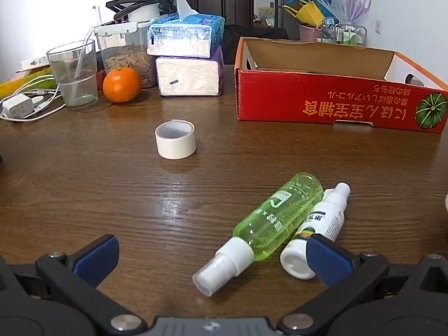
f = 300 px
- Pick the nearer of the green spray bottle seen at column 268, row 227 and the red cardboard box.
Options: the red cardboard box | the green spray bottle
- the green spray bottle
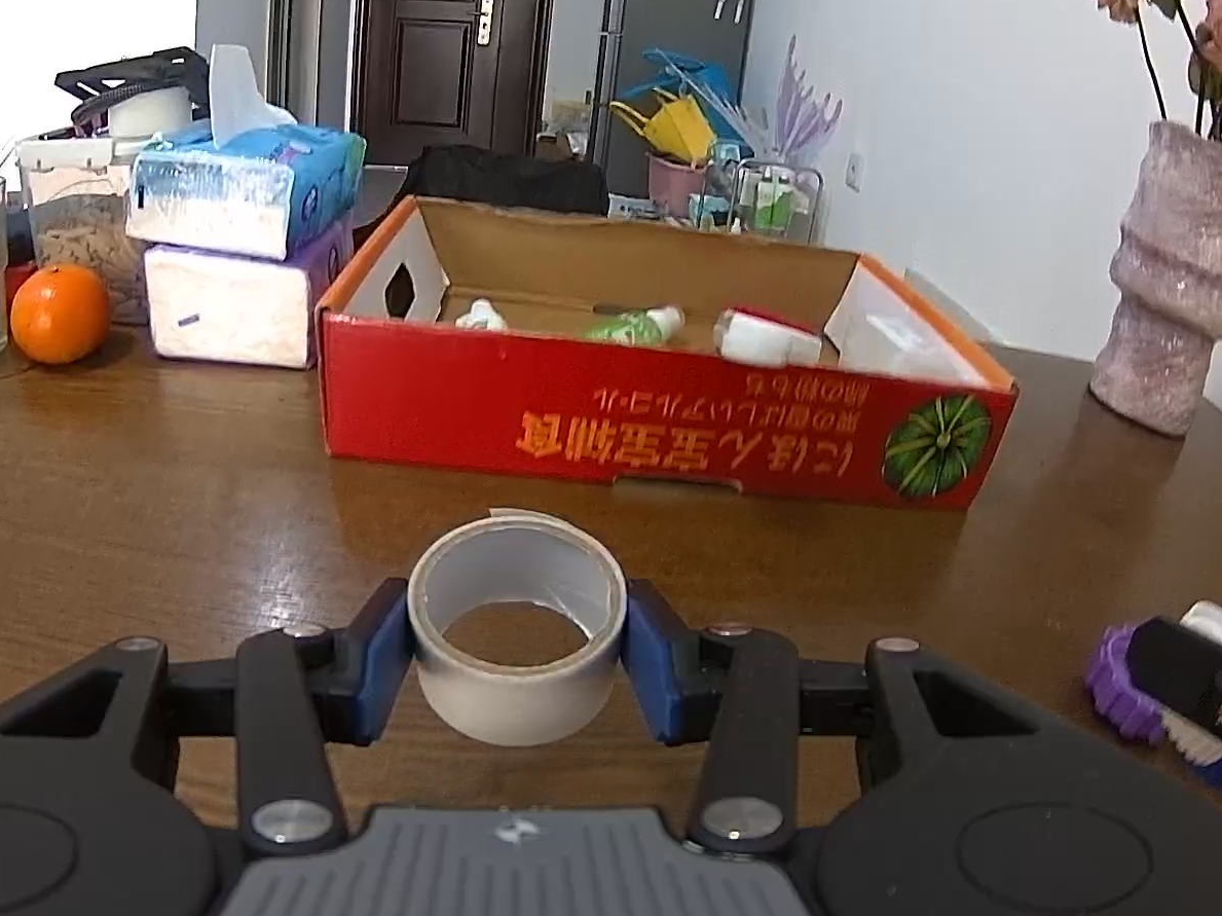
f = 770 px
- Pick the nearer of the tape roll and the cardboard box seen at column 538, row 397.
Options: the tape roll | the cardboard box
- the tape roll
